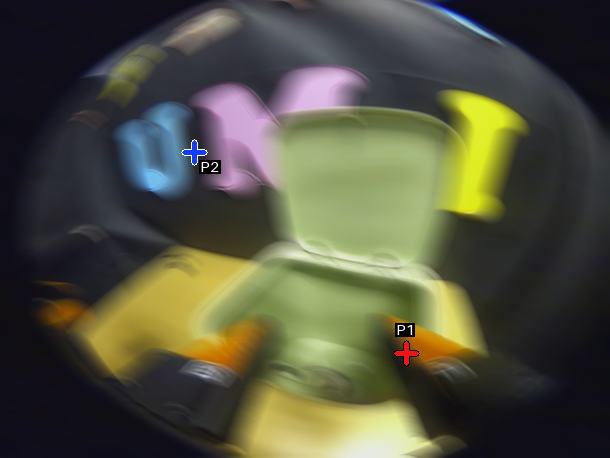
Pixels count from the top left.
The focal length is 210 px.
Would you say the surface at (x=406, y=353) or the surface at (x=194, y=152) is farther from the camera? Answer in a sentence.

The surface at (x=194, y=152), it's more distant.

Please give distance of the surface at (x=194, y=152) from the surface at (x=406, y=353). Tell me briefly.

22.2 inches or so.

